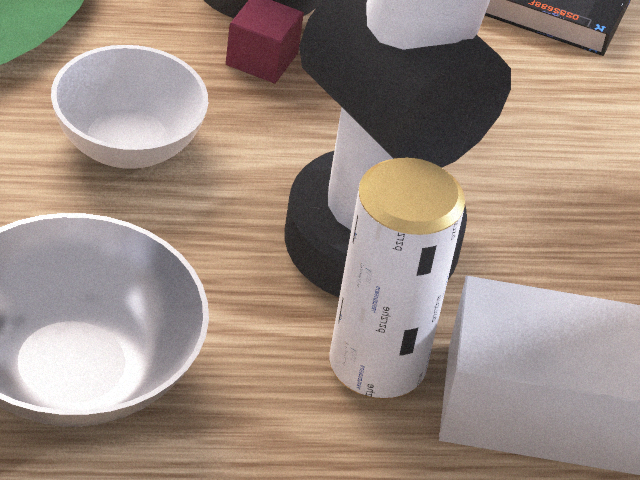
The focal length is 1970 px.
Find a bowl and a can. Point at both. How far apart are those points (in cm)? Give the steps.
Bowl: at (129, 104), depth ≈ 118.0 cm
Can: at (395, 276), depth ≈ 97.7 cm
Difference across the image ≈ 18.1 cm
Depth difference = 118.0 - 97.7 = 20.3 cm
Distance = √(difference across the image² + depth difference²) = √(18.1² + 20.3²) = 27.2 cm
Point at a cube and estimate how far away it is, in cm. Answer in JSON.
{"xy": [264, 39], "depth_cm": 119.6}
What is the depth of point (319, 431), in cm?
102.9
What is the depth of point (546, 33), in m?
1.280
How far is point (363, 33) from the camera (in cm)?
100.5
